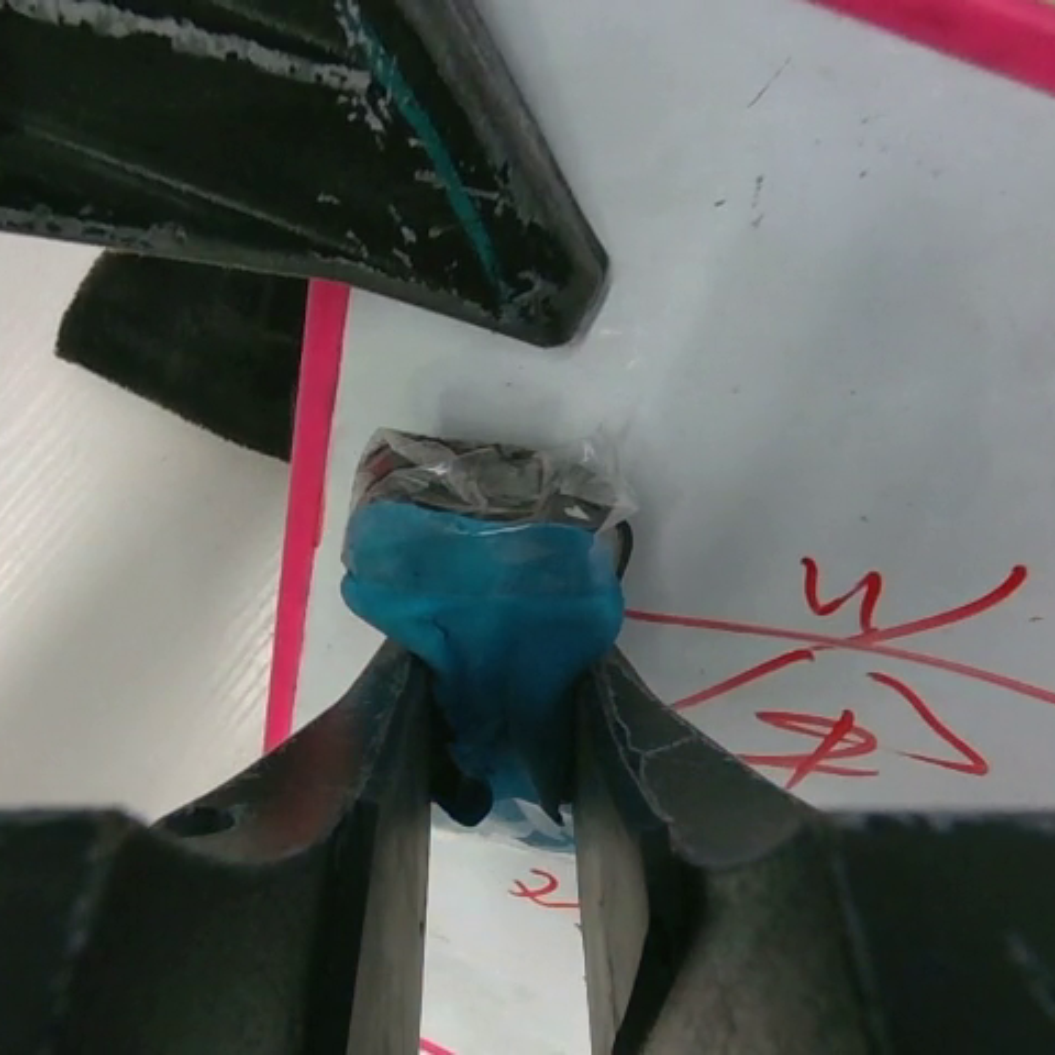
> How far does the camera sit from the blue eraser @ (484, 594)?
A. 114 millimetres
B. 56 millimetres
A
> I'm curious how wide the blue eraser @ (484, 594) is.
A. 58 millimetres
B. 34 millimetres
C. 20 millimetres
B
